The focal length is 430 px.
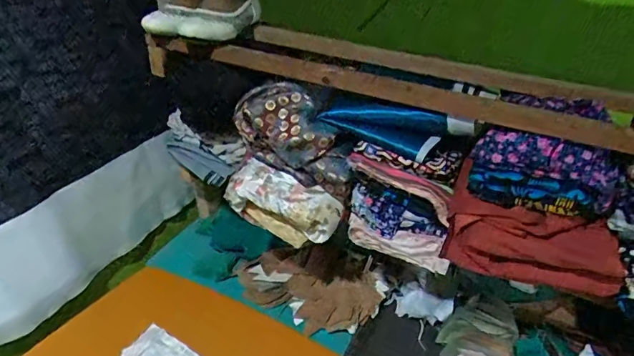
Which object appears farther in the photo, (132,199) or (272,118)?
(132,199)

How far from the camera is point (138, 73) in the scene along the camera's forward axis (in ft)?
2.850

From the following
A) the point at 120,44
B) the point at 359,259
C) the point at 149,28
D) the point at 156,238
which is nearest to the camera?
the point at 149,28

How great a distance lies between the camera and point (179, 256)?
1.006 meters

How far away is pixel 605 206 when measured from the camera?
0.560 meters

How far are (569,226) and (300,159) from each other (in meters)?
0.393

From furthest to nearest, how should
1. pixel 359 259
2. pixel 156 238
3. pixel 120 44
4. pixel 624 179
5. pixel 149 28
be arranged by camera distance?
1. pixel 156 238
2. pixel 359 259
3. pixel 120 44
4. pixel 149 28
5. pixel 624 179

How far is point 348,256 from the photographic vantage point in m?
0.974

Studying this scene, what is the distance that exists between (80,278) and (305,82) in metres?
0.626

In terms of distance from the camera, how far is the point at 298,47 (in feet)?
2.765

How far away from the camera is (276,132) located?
69.6cm

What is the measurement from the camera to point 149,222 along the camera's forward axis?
1.025 meters

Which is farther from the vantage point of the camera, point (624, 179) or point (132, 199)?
point (132, 199)

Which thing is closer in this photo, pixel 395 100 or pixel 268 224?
pixel 395 100

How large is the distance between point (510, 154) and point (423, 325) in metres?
0.418

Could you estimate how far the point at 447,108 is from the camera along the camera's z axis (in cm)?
64.8

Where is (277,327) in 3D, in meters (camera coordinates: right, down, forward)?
(-0.070, 0.264, 0.758)

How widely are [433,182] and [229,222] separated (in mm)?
594

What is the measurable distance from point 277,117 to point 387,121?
0.180 metres

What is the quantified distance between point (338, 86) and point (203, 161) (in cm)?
35.6

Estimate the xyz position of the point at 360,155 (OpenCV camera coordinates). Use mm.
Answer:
(70, -36, 694)

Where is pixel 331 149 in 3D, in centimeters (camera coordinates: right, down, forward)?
(2.4, -4.7, 69.6)

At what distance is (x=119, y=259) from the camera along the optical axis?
3.279 ft
